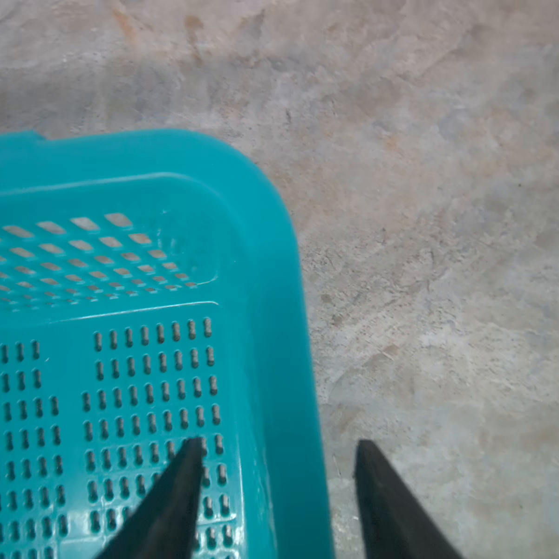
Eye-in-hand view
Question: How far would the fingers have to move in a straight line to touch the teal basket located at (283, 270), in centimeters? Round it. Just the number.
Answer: 5

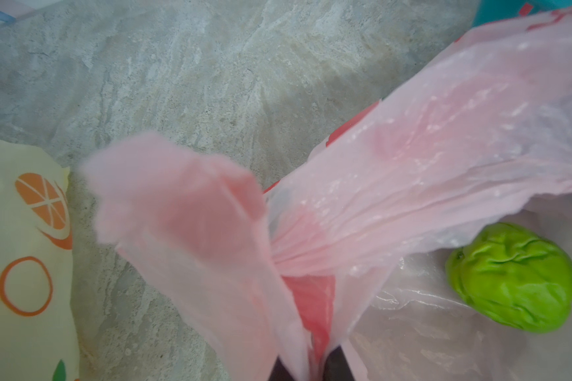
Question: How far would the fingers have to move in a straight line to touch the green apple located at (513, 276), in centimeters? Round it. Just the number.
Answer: 14

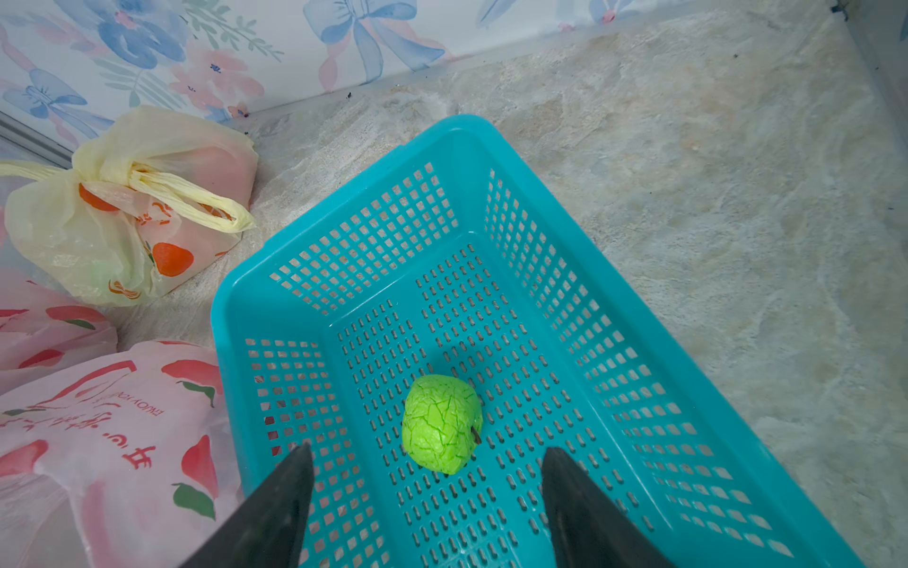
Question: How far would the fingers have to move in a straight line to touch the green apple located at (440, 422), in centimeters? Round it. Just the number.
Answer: 14

